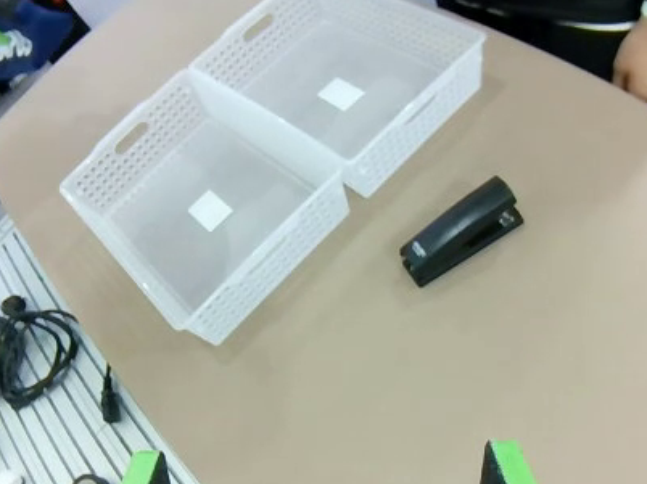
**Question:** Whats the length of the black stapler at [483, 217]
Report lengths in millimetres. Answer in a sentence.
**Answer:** In the real world, the longest dimension of the black stapler at [483, 217] is about 114 mm.

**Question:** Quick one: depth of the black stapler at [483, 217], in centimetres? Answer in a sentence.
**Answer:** The black stapler at [483, 217] sits 49.3 cm from the camera.

